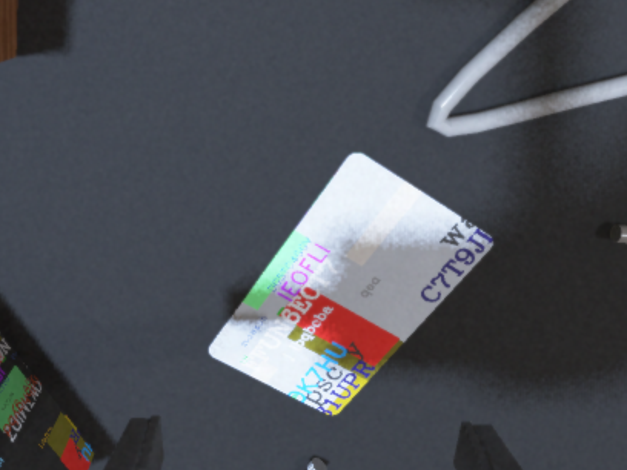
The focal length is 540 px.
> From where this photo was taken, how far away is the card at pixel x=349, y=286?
~17.5 centimetres
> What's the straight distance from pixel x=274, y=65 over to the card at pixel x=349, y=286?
~7.3 centimetres
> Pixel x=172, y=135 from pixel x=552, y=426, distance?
~17.1 centimetres
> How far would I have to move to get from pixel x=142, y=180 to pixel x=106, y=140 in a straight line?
~1.5 centimetres
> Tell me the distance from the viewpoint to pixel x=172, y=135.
~15.1 centimetres
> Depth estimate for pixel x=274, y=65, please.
~14.4 centimetres
